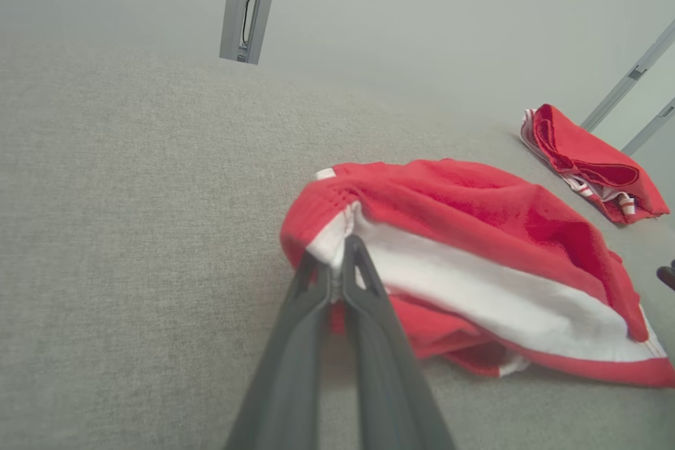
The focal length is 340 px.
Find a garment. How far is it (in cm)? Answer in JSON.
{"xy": [604, 176], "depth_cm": 40.2}
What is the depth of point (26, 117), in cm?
19.0
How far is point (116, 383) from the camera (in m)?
0.121
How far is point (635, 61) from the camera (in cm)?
91.4
